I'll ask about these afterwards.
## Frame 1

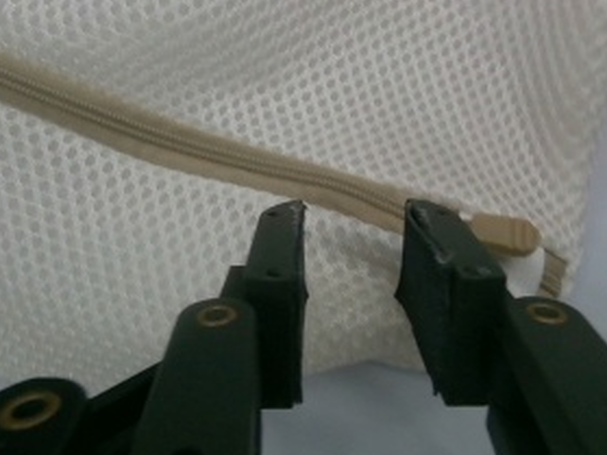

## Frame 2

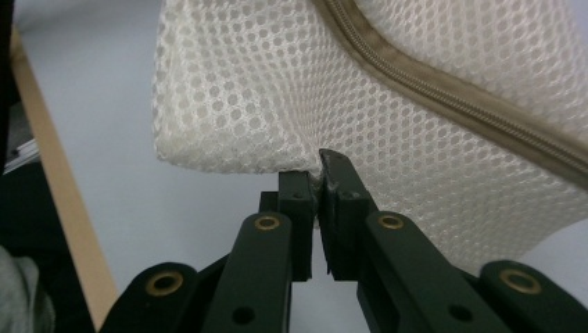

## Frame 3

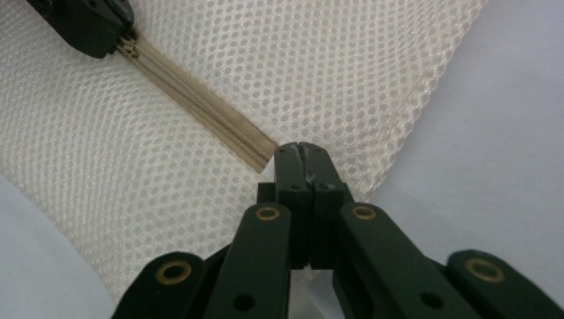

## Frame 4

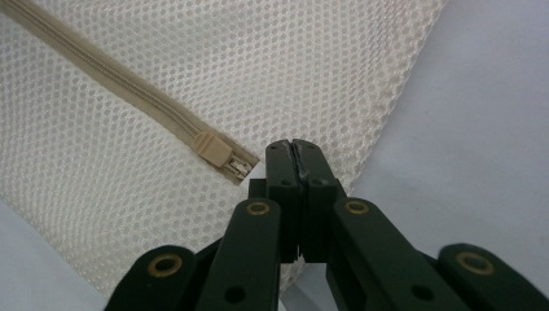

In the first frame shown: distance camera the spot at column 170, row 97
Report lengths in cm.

Estimated at 15.8 cm.

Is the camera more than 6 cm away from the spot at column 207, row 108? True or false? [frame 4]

True

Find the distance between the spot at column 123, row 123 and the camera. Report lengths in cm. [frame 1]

Somewhere near 15.6 cm.

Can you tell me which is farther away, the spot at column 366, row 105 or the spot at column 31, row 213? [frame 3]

the spot at column 31, row 213

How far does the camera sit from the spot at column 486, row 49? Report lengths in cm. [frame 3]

I'd say 12.5 cm.

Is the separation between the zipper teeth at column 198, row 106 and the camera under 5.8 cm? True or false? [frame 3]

False

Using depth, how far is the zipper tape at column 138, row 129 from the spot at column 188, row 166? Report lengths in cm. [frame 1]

Close to 2.1 cm.

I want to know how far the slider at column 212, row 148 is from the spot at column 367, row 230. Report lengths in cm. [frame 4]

About 6.4 cm apart.

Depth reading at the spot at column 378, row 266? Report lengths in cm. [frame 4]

The depth is 5.2 cm.

